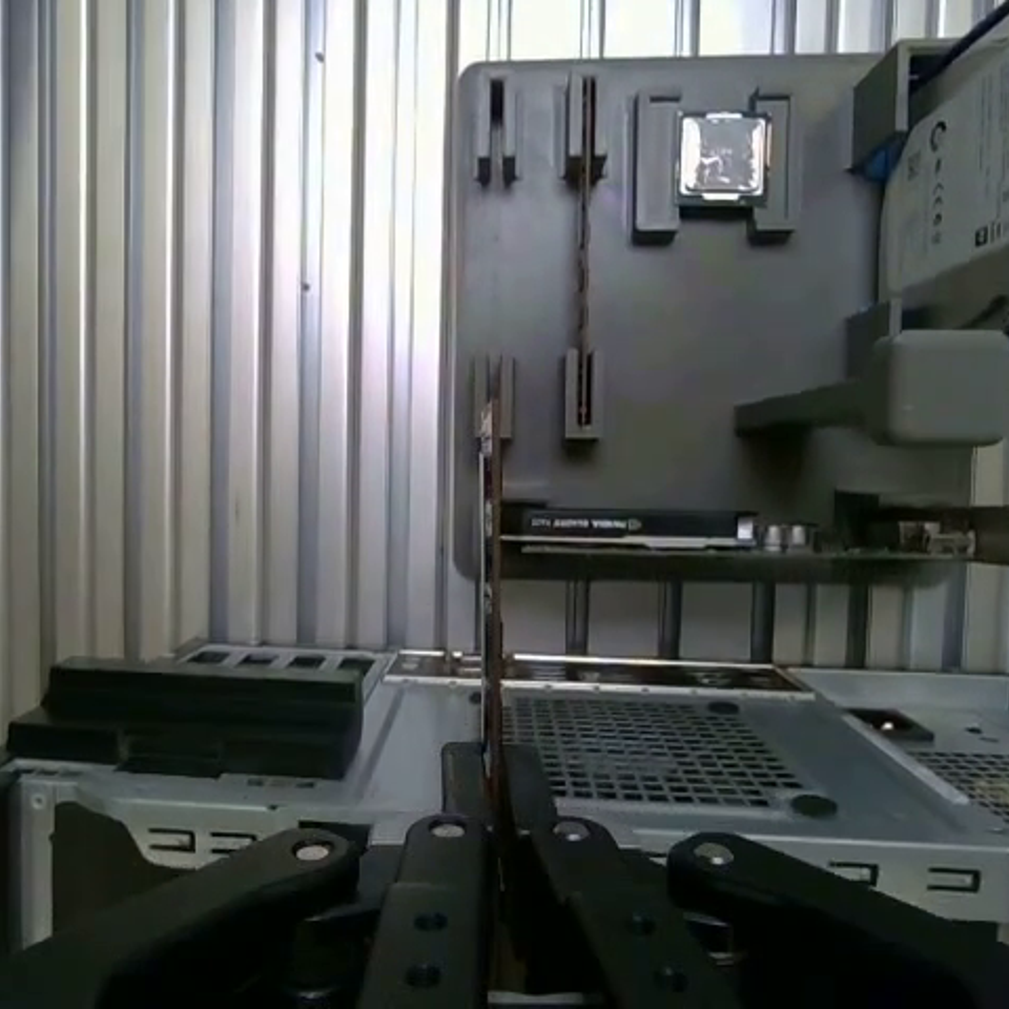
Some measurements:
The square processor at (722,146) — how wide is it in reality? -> 0.034 m.
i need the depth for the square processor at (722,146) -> 0.324 m.
